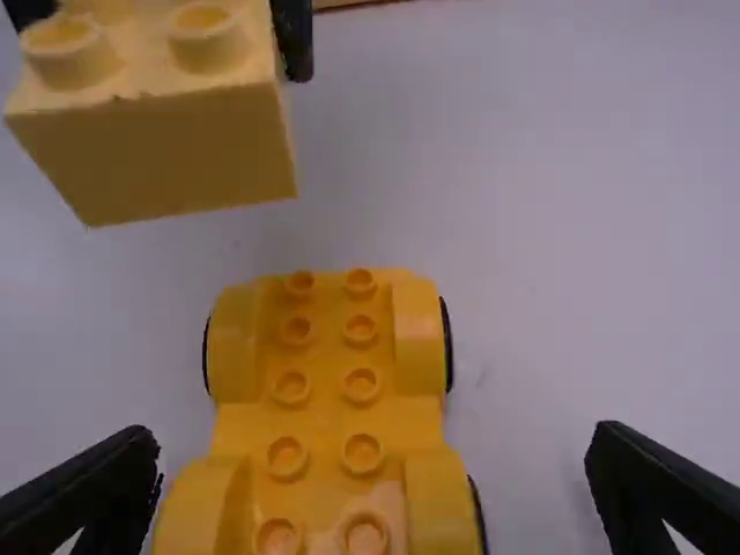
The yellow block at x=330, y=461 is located 10 mm from the end effector's fingertips.
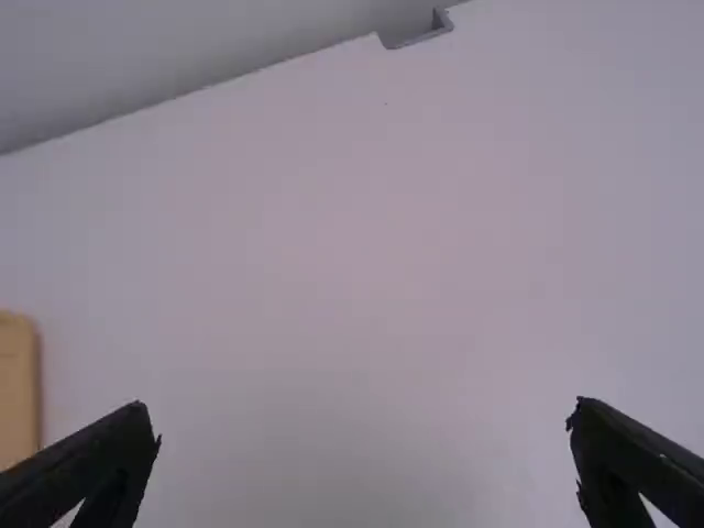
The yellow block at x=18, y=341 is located 331 mm from the end effector's fingertips.
